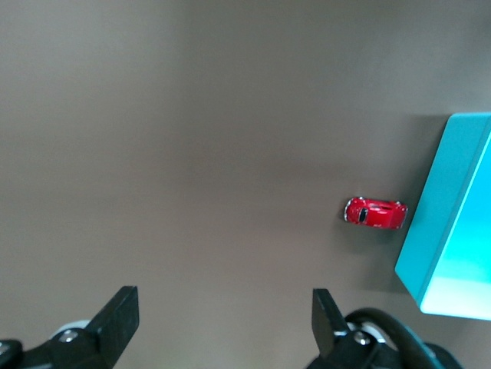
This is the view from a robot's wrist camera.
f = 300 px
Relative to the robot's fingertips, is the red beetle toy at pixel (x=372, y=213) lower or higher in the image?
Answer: Higher.
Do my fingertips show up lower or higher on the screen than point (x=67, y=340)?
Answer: Higher.
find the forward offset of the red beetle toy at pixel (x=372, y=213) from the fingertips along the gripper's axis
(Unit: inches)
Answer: ~12.9 in.
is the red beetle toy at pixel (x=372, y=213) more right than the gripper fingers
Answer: Yes.
